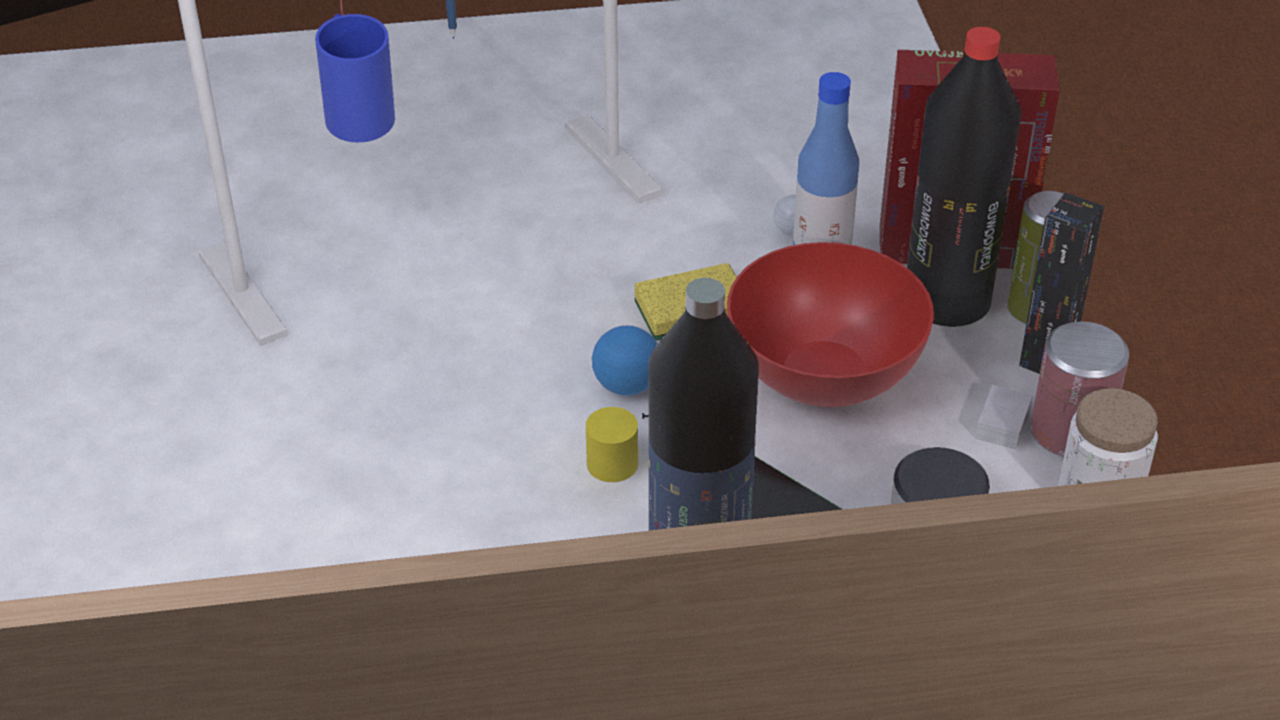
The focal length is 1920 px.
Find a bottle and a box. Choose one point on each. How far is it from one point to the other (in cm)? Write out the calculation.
Bottle: at (964, 183), depth: about 178.6 cm
Box: at (1061, 273), depth: about 176.6 cm
Gap across the image: about 12.0 cm
Depth gap = 178.6 - 176.6 = 2.0 cm
Distance = sqrt(gap across the image^2 + depth gap^2) = sqrt(12.0^2 + 2.0^2) = 12.2 cm
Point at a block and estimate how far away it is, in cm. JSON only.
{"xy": [1003, 417], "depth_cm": 178.1}
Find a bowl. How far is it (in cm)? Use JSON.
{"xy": [831, 321], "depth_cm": 189.3}
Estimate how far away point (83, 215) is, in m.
2.043
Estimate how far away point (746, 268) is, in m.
1.846
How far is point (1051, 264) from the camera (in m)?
1.766
